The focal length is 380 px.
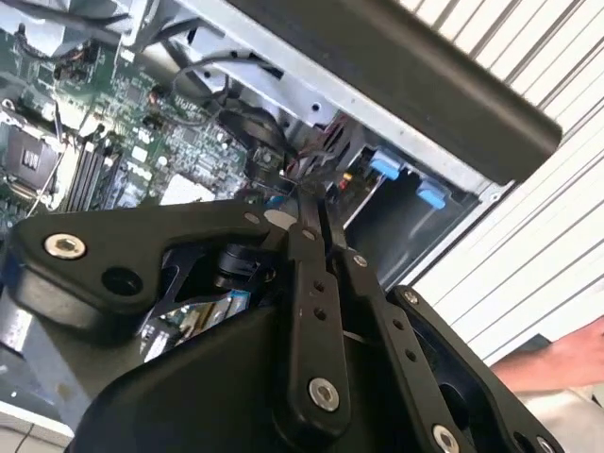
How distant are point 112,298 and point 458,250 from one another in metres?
0.40

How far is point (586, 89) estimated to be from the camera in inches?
12.02

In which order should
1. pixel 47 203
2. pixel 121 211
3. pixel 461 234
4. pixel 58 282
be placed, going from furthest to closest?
1. pixel 47 203
2. pixel 461 234
3. pixel 121 211
4. pixel 58 282

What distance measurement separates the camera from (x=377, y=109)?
174 mm

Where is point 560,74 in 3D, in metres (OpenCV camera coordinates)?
(0.212, -0.123, 0.302)

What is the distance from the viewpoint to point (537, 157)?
0.583 feet

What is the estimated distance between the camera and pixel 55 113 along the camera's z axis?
34.7cm

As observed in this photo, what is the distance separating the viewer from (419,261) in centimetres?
22.4

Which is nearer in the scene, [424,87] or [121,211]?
[121,211]

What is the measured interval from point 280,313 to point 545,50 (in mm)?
328

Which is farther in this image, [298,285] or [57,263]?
[298,285]

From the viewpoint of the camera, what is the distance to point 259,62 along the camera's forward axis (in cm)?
23.1

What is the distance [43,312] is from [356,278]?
7.9 cm

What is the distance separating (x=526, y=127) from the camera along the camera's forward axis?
0.568ft

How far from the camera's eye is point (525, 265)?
15.91 inches

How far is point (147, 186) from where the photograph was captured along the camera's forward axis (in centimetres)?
38.2

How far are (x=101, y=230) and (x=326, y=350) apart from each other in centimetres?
5.2

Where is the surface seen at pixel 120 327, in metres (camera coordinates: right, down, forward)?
(-0.032, 0.018, 0.066)

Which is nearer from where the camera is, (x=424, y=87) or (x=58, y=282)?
(x=58, y=282)

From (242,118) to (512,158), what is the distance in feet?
0.75

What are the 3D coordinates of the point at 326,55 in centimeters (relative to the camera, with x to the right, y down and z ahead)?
(1.1, -7.5, 16.4)

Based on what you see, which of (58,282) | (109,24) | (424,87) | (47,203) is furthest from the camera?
(47,203)

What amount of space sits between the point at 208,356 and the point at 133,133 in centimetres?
33.7
